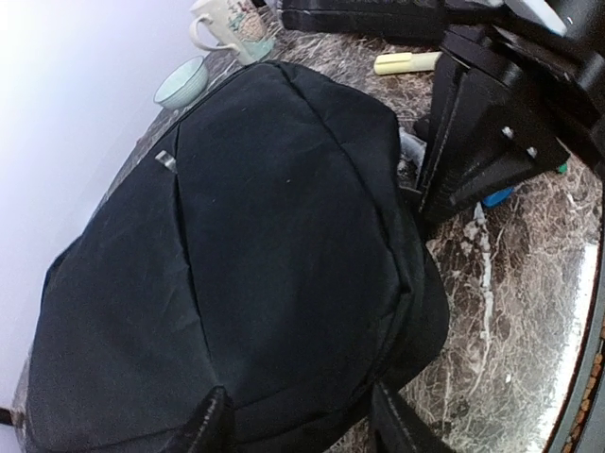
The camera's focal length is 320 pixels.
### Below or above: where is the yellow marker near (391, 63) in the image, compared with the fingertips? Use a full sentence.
The yellow marker near (391, 63) appears above the fingertips in the image.

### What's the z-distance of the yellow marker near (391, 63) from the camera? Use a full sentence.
The photo places the yellow marker near (391, 63) at a depth of 0.31 m.

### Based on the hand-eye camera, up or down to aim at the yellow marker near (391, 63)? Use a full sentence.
For pointing at the yellow marker near (391, 63), the required shift in the wrist image is up.

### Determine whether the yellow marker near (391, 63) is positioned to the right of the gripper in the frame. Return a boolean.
True

